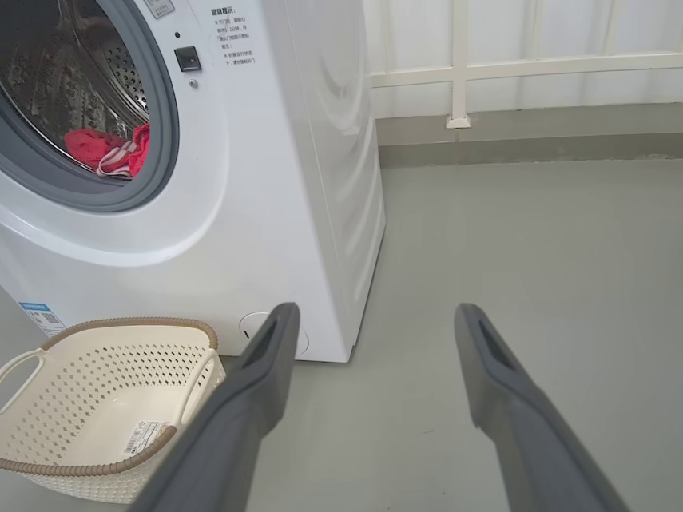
So how far away from us is the white railing @ <612, 65> in this picture (inches)? Answer: Somewhere near 38.1 inches.
I want to know how far the cream basket @ <85, 371> is from the white railing @ <612, 65>. Use inches. Answer: Around 53.1 inches.
I'm checking: the cream basket @ <85, 371> further than 60 inches from the camera? Reply YES or NO. Answer: NO
The spot at pixel <537, 272> is how far from the camera (inches)? Answer: 27.9 inches.
Compute the depth of the white washing machine @ <269, 187> in camera coordinates. Use inches. Answer: It's 16.8 inches away.
